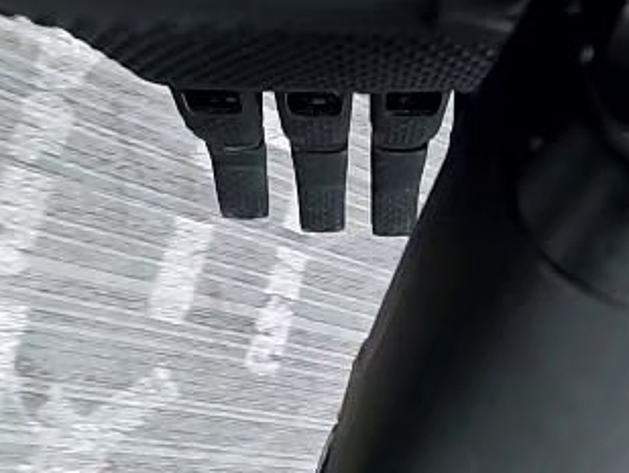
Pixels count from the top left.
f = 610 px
Point (x=477, y=418) is it farther from camera than point (x=66, y=227)?
=> No
Point (x=159, y=192): how much farther than point (x=371, y=374)?
=> About 23.3 in
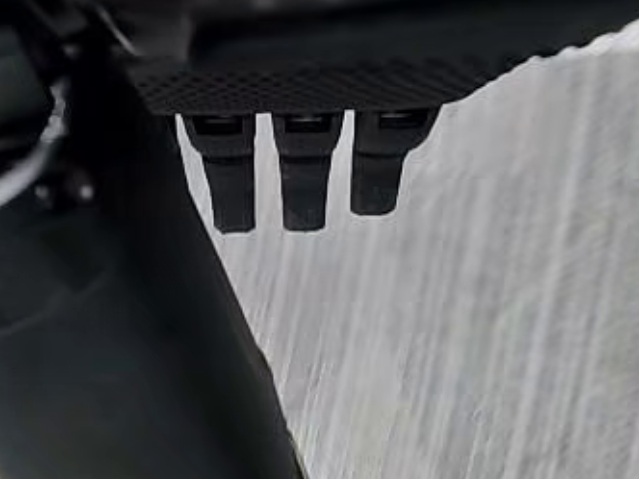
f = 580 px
Point (x=453, y=306) is it farther from camera than point (x=266, y=43)?
=> Yes
Point (x=434, y=260): how much farther than point (x=557, y=354)?
=> About 5.0 in
